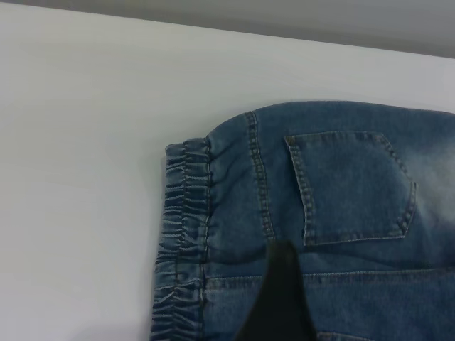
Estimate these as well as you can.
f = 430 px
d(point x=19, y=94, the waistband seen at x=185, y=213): 207 millimetres
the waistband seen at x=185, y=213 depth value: 389 millimetres
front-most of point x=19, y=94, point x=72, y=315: point x=72, y=315
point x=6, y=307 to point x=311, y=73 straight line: 389 millimetres
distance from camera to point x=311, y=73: 512 millimetres
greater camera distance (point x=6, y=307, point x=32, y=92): point x=32, y=92
